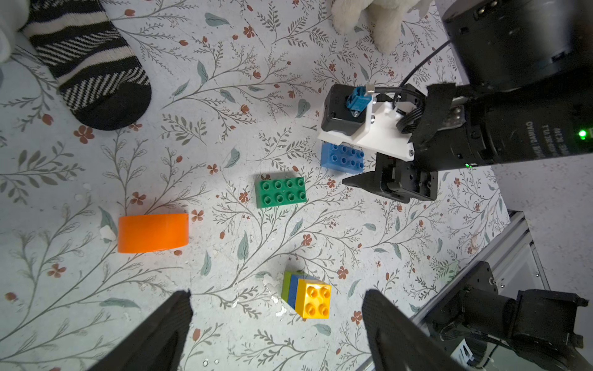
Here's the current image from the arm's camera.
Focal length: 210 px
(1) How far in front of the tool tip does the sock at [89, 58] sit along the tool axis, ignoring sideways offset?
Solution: 178 millimeters
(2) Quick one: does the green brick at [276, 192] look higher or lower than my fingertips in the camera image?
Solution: higher
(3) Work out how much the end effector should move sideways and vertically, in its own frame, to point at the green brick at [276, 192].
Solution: left: 7 millimeters and down: 37 millimeters
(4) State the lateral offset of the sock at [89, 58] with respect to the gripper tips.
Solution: left: 194 millimeters
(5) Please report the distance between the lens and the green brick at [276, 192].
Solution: 258 millimeters
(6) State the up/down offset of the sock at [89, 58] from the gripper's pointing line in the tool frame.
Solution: up: 100 millimeters
